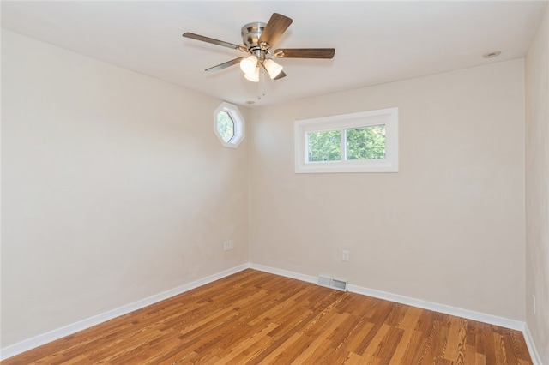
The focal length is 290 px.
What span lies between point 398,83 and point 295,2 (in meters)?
1.87

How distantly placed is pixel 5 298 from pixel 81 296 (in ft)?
1.77

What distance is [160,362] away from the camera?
2.15 meters

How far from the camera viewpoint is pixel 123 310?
291 cm

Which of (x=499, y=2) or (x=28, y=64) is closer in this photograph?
(x=499, y=2)

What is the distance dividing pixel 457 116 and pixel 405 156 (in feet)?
2.02

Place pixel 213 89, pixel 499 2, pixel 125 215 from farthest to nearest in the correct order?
pixel 213 89 → pixel 125 215 → pixel 499 2

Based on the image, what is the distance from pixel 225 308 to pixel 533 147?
311cm

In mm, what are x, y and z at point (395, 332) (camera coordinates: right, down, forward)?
(1068, 1334, 2562)

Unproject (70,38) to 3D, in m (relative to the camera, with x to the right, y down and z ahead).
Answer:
(-1.62, -1.15, 2.31)

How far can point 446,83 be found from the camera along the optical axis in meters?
2.95

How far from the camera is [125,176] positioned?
295 cm

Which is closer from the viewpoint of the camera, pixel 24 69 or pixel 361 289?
pixel 24 69

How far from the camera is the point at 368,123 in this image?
137 inches

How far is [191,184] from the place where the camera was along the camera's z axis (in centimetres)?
364

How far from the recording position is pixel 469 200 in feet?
9.31

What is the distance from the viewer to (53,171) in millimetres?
2430

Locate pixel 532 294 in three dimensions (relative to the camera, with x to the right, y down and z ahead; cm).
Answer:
(206, 89, 231)

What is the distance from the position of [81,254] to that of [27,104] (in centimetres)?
132

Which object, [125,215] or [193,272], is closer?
[125,215]

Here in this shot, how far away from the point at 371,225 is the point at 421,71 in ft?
5.71

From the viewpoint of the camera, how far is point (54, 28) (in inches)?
85.4

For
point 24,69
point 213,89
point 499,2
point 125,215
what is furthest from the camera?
point 213,89
